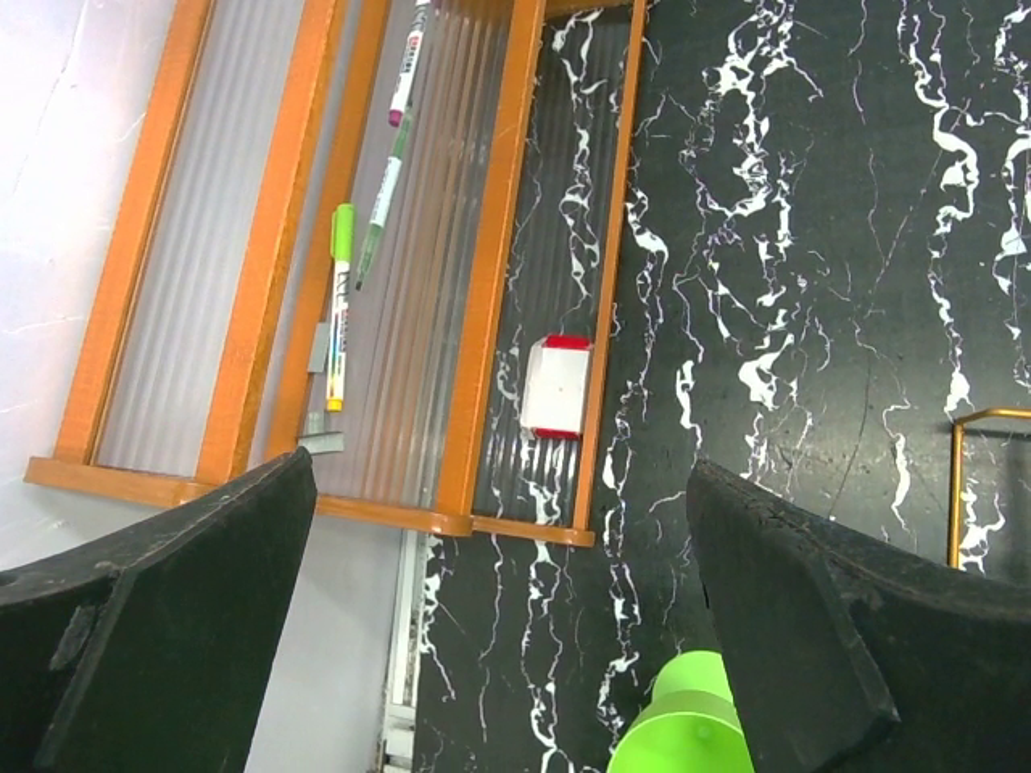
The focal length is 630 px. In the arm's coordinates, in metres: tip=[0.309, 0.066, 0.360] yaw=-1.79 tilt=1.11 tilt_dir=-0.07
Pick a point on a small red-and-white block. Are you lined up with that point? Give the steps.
Small red-and-white block: pixel (559, 358)
Spot straight below the gripper: (643, 513)
Gap right in the image ≈ -0.057 m
Gap up in the image ≈ 0.119 m
Image right, in the arm's axes = (cos(yaw), sin(yaw)) = (cos(-1.79), sin(-1.79)) = (-0.217, -0.976)
Image up, in the arm's axes = (-sin(yaw), cos(yaw)) = (0.976, -0.217)
Move = gap right × image right + gap up × image up = -0.057 × (-0.217, -0.976) + 0.119 × (0.976, -0.217) = (0.129, 0.030) m
Goal = tip + move = (0.309, 0.066) + (0.129, 0.030) = (0.438, 0.096) m
Length of the move = √(0.129² + 0.030²) = 0.132 m
Lined up (within 0.02 m)? 0.132 ≥ 0.02, so no
